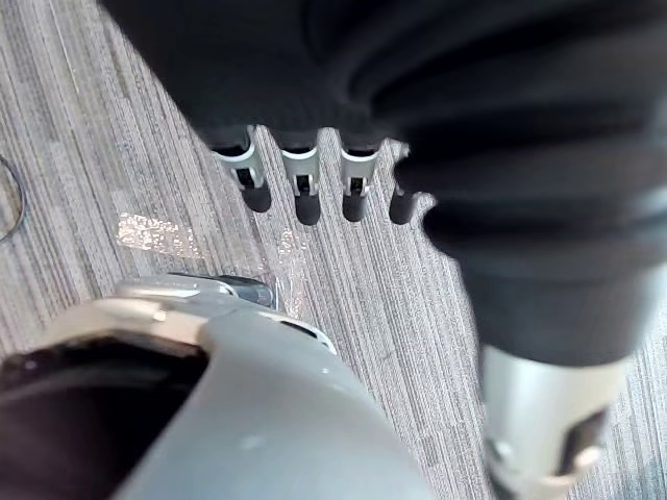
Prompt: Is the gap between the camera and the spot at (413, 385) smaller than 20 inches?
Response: No.

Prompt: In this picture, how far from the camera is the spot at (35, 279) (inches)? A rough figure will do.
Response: Looks like 20 inches.

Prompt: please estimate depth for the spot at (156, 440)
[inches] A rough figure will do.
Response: About 3 inches from the camera.

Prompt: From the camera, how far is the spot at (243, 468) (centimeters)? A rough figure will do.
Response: 6 centimeters from the camera.

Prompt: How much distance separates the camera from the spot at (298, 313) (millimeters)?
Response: 614 millimeters.

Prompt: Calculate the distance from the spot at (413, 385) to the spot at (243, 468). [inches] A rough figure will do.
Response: About 27 inches apart.

